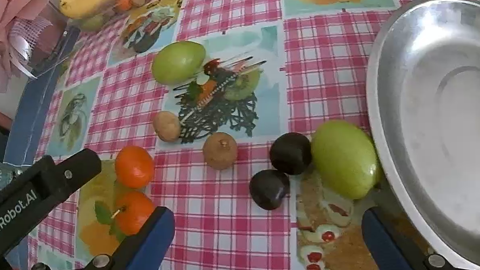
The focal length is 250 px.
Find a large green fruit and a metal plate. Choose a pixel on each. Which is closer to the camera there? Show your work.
Large green fruit: at (344, 158), depth ≈ 13.4 cm
Metal plate: at (461, 88), depth ≈ 15.6 cm
Comparison: 13.4 < 15.6
Closer: large green fruit
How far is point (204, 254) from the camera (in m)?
0.17
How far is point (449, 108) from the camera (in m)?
0.15
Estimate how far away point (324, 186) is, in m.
0.17
